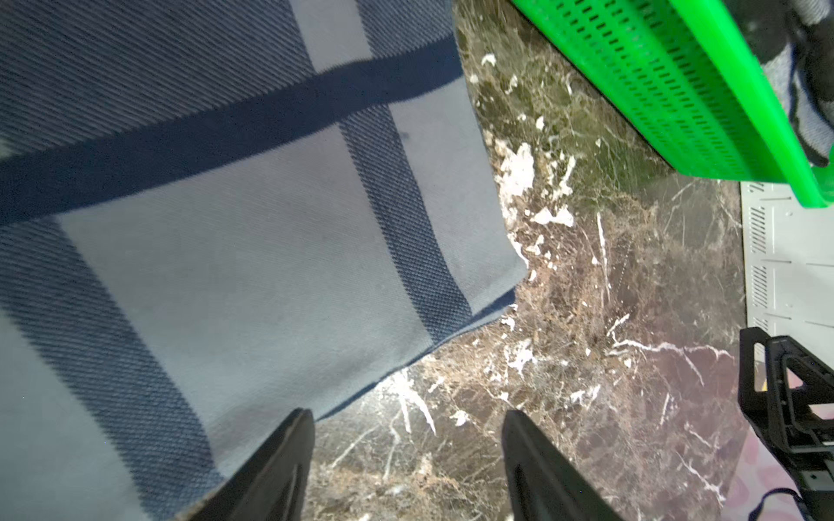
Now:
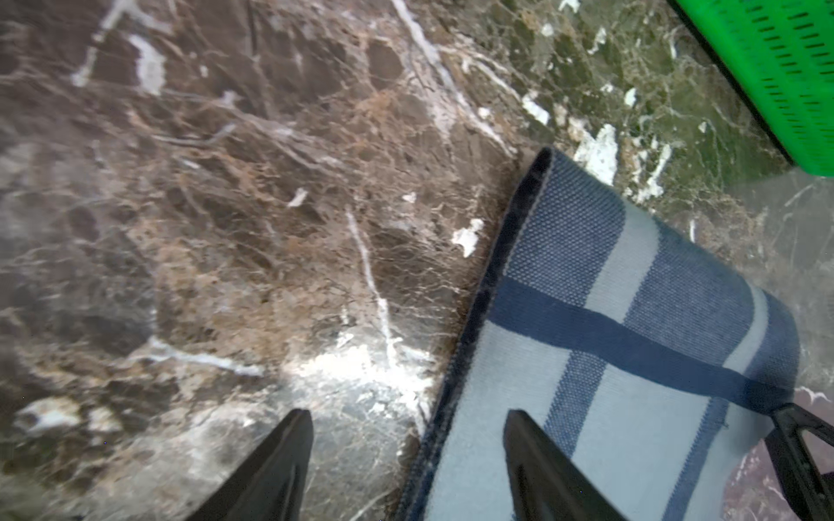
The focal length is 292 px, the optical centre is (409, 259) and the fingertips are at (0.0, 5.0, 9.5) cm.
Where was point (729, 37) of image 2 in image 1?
[603, 81]
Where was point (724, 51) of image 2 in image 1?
[604, 89]
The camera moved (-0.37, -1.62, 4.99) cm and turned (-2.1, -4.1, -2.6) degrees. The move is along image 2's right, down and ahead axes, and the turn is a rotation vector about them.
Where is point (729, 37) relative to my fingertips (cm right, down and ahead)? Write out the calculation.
Match in image 1: (603, 81)
Lens distortion: small
With the camera's turn undone = (603, 81) rotated by (2.1, 4.1, 2.6) degrees = (649, 66)
Shift in x = 649 - 729 = -80 px
Pixels from centre = 649 - 409 = 240 px
Depth = (focal length · move right - pixels from centre · move ahead) / shift = (292 · (-0.37) - 240 · 4.99) / (-80) = (-108.04 - 1197.6) / (-80) = -1305.64 / (-80) = 16.3 cm
Right of the camera ≈ 18.0 cm
Down from the camera ≈ -11.6 cm
From the fingertips = (right, down, depth) - fingertips = (18.0, -11.6, 16.3) - (0.0, 5.0, 9.5) = (18.0, -16.6, 6.8) cm
If I closed now, would that point be between the fingertips? no
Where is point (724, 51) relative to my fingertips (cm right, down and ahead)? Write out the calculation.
Match in image 1: (604, 89)
Lens distortion: small
With the camera's turn undone = (604, 89) rotated by (2.1, 4.1, 2.6) degrees = (649, 75)
Shift in x = 649 - 724 = -75 px
Pixels from centre = 649 - 409 = 240 px
Depth = (focal length · move right - pixels from centre · move ahead) / shift = (292 · (-0.37) - 240 · 4.99) / (-75) = (-108.04 - 1197.6) / (-75) = -1305.64 / (-75) = 17.4 cm
Right of the camera ≈ 18.9 cm
Down from the camera ≈ -11.6 cm
From the fingertips = (right, down, depth) - fingertips = (18.9, -11.6, 17.4) - (0.0, 5.0, 9.5) = (18.9, -16.6, 7.9) cm
If I closed now, would that point be between the fingertips? no
